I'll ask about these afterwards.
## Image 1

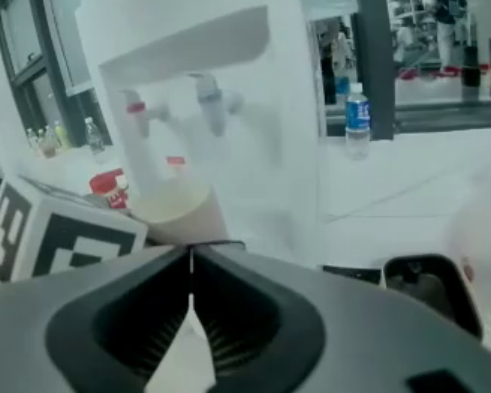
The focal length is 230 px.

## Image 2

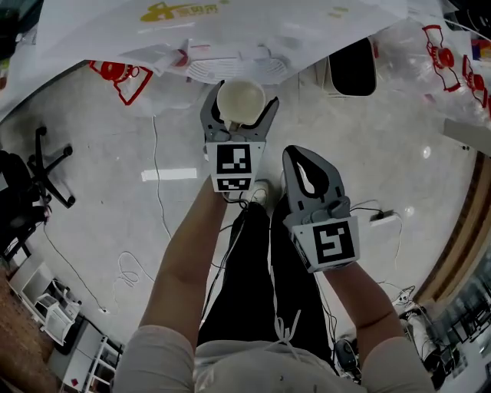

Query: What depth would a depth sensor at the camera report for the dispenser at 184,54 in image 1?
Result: 20.6 cm
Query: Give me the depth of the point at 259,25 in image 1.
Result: 16.5 cm
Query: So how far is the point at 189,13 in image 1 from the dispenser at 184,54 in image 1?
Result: 5.0 cm
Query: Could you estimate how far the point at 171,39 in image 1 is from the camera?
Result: 18.4 cm
